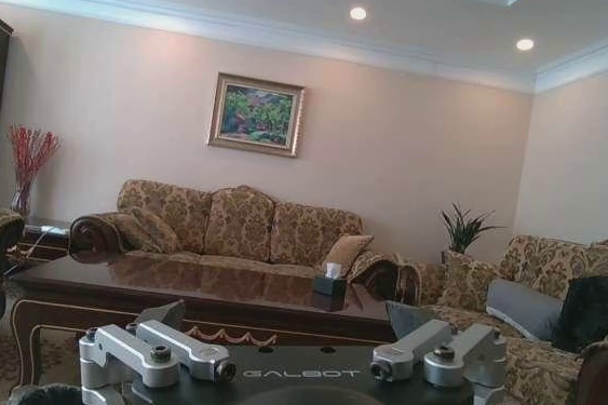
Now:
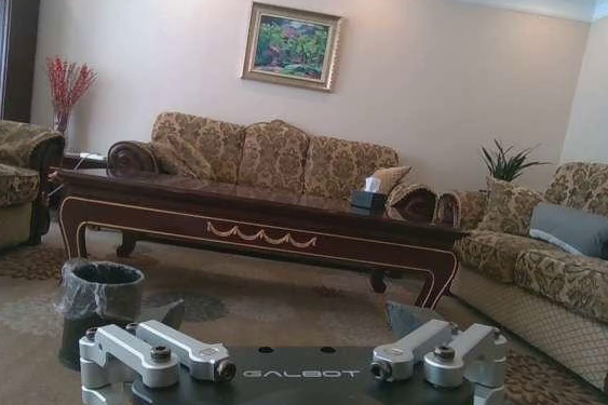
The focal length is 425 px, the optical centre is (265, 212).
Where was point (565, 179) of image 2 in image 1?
[517, 253]
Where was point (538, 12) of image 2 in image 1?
[486, 84]
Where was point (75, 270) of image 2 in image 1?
[22, 403]
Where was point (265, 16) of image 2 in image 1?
[230, 86]
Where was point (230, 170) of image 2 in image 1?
[196, 237]
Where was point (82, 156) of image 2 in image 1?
[44, 229]
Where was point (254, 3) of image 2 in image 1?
[220, 74]
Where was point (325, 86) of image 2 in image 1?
[290, 153]
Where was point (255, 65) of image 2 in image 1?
[221, 132]
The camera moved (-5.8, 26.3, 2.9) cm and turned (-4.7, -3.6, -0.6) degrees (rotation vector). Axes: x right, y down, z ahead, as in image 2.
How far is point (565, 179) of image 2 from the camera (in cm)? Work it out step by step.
Same point in image 1: (517, 253)
Lens distortion: small
Without the rotation = (517, 253) rotated by (4.7, 3.6, 0.6) degrees = (553, 222)
Disparity in y = 222 - 179 = 43 px
Pixels from centre = 222 - 212 = 10 px
Depth = (focal length * move down - pixels from centre * move ahead) / disparity = (425 * 26.3 - 10 * 2.9) / 43 = (11177.5 - 29) / 43 = 11148.5 / 43 = 259.3 cm
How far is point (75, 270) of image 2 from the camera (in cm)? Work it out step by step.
Same point in image 1: (22, 403)
Lens distortion: small
Without the rotation = (22, 403) rotated by (4.7, 3.6, 0.6) degrees = (62, 355)
Disparity in y = 355 - 270 = 85 px
Pixels from centre = 355 - 212 = 143 px
Depth = (focal length * move down - pixels from centre * move ahead) / disparity = (425 * 26.3 - 143 * 2.9) / 85 = (11177.5 - 414.7) / 85 = 10762.8 / 85 = 126.6 cm
